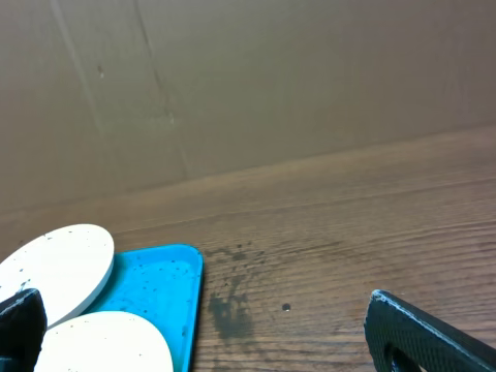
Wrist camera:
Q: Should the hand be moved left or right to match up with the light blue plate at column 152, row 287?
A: left
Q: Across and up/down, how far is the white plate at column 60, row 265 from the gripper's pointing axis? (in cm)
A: left: 20.0 centimeters, then down: 22.2 centimeters
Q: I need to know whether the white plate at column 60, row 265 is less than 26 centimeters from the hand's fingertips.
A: no
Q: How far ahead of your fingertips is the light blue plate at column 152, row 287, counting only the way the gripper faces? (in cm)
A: around 22.9 centimeters
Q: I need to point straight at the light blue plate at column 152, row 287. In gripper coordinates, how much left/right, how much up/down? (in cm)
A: left: 6.1 centimeters, then down: 19.7 centimeters
